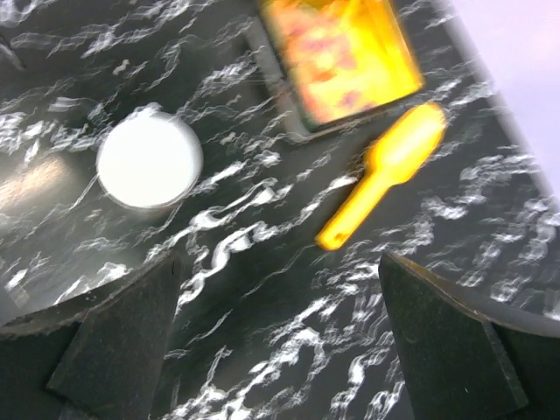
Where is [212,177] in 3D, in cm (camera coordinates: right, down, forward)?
(-8.1, -4.2, 39.1)

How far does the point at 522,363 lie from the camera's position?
2.37 inches

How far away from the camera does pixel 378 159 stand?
16.71 inches

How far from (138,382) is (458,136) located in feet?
1.84

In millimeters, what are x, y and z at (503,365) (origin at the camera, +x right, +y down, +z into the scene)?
(43, 29, 66)

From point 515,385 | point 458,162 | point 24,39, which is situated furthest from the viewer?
point 458,162

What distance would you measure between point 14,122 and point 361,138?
0.40 meters

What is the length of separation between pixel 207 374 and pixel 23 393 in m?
0.33

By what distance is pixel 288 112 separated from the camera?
1.399 feet

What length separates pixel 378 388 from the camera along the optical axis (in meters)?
0.43

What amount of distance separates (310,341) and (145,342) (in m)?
0.32

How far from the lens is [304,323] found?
40.6 centimetres

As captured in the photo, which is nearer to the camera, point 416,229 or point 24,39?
point 24,39

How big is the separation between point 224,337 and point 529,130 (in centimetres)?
57.9

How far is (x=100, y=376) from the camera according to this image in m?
0.08

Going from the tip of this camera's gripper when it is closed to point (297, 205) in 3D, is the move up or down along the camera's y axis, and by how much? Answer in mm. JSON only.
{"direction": "up", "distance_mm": 30}

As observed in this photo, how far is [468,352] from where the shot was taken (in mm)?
78

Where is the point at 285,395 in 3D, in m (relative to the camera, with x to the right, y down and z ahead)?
(0.003, 0.207, 0.387)

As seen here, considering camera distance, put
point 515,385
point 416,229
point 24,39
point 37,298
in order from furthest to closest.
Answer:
1. point 416,229
2. point 24,39
3. point 37,298
4. point 515,385

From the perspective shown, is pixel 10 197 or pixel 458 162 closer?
pixel 10 197

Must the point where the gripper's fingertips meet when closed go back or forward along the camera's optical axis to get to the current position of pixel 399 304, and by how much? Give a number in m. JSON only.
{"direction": "back", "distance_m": 0.025}

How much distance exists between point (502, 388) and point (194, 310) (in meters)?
0.34

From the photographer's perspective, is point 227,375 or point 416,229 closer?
point 227,375

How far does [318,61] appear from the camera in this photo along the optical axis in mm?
449

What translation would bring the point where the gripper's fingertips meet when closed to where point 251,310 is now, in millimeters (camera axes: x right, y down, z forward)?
(-34, 89, 237)

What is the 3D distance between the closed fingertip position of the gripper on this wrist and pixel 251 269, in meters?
0.25

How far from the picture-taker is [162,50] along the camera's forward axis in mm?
390
